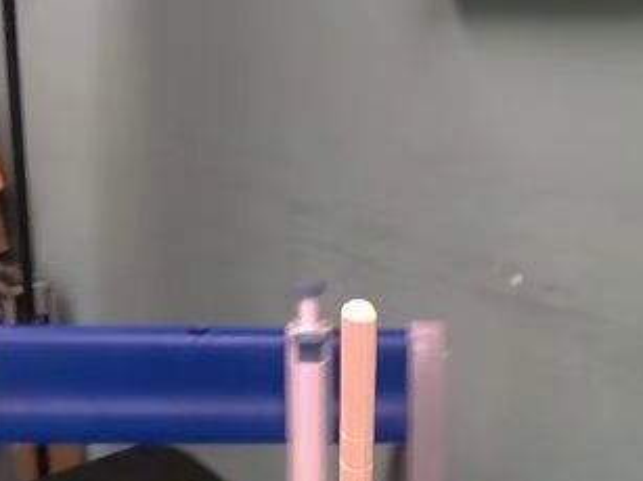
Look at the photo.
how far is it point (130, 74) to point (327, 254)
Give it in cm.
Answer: 54.3 centimetres.
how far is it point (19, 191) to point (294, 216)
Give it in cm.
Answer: 37.4 centimetres.
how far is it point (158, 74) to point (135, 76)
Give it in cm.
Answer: 7.3 centimetres.
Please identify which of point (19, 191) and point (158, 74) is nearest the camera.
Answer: Point (19, 191).
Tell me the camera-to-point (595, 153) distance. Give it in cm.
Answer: 76.5 centimetres.
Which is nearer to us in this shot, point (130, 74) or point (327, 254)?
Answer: Point (327, 254).
